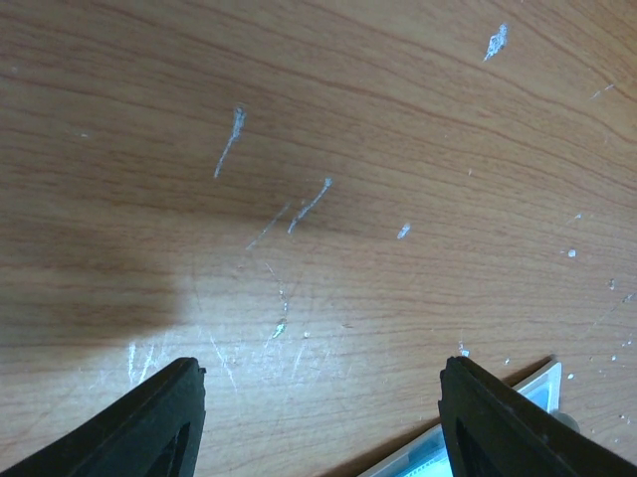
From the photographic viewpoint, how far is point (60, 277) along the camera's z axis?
94 mm

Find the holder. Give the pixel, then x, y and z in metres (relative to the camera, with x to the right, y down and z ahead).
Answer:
(429, 455), at (0.048, 0.092, 0.164)

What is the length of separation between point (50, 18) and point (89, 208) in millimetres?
40

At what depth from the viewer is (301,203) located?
0.381ft

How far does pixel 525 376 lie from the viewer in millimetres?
196

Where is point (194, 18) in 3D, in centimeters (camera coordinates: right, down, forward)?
(-2.9, -5.2, 9.1)

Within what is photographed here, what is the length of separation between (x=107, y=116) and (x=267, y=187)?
0.139ft

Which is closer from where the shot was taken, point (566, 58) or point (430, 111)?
point (430, 111)

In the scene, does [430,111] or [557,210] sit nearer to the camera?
[430,111]

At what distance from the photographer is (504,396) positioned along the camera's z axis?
7.0 cm

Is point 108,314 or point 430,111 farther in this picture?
point 430,111

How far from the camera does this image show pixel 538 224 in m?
0.17

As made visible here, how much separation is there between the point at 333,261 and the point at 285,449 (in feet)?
0.24

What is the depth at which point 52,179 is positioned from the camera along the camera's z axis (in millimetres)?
88

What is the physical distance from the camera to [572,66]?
15.0 cm

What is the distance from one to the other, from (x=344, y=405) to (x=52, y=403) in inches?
3.71

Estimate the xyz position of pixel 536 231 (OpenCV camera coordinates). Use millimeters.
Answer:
(96, -4, 168)

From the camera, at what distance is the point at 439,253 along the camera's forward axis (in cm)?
14.6
